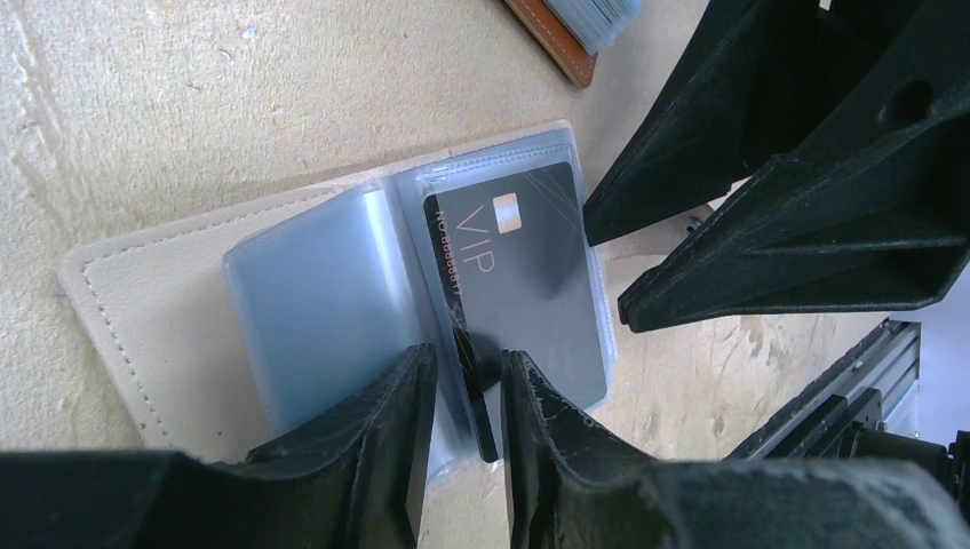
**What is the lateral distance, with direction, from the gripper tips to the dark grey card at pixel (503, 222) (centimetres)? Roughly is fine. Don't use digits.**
right by one centimetre

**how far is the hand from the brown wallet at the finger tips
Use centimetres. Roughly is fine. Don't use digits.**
twelve centimetres

